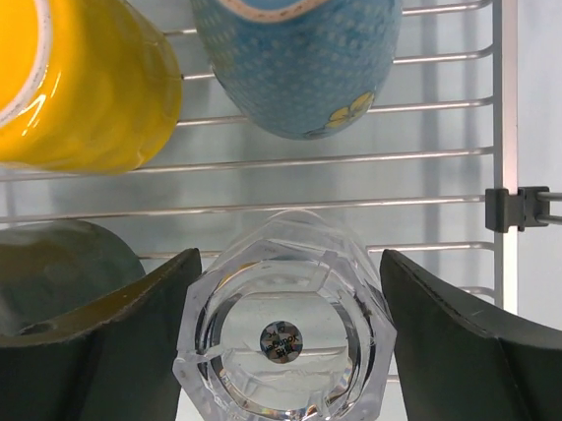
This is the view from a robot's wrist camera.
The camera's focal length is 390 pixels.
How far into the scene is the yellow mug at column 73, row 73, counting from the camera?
124 millimetres
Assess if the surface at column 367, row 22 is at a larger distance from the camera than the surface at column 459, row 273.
No
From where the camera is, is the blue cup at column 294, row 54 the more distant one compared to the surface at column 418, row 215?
No
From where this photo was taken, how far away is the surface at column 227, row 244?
250 millimetres
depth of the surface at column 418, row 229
235 millimetres
